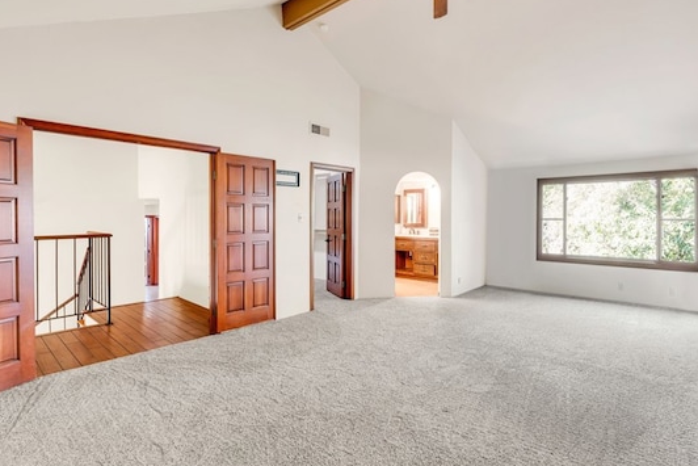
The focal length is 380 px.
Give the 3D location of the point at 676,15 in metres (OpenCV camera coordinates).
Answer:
(2.90, -1.93, 3.15)

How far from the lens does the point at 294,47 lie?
5028 mm

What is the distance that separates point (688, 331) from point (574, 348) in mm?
1787

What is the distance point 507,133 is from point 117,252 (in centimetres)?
649

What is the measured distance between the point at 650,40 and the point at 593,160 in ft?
9.50

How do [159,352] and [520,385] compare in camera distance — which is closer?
[520,385]

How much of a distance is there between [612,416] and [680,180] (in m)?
4.72

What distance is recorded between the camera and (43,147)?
227 inches

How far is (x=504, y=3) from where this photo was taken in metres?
3.57

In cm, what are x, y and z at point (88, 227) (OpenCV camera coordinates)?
(-404, -9, 608)

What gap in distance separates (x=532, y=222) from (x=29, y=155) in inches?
272

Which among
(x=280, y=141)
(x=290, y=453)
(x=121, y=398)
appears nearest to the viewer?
(x=290, y=453)

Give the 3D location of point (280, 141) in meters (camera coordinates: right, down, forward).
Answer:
(-0.89, -1.20, 4.92)

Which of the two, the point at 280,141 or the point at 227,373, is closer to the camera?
the point at 227,373

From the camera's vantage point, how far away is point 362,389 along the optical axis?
2967 millimetres

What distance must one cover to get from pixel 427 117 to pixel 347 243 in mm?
2469

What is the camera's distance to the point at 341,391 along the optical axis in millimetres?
2933

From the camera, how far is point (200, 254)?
18.3ft

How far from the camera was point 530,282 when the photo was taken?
22.3 ft

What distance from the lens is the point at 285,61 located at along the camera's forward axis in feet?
16.2

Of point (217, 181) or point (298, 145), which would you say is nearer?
point (217, 181)

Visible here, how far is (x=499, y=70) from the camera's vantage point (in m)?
4.55

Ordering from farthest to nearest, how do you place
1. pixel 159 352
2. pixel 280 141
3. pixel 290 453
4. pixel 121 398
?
pixel 280 141
pixel 159 352
pixel 121 398
pixel 290 453
